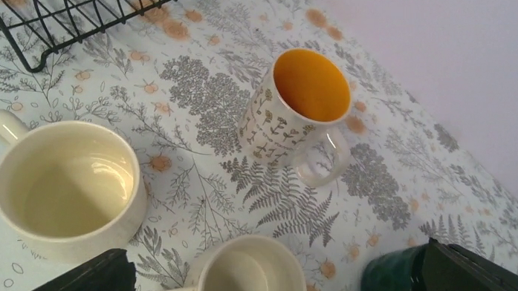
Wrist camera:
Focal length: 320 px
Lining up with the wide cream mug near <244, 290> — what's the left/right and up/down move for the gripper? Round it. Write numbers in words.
Four centimetres left, nineteen centimetres down
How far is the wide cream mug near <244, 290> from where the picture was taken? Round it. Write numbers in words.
Thirty-two centimetres
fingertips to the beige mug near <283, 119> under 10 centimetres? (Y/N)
N
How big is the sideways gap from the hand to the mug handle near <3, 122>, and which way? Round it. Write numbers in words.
Twenty-one centimetres left
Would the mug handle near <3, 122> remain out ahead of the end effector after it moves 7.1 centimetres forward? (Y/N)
Y
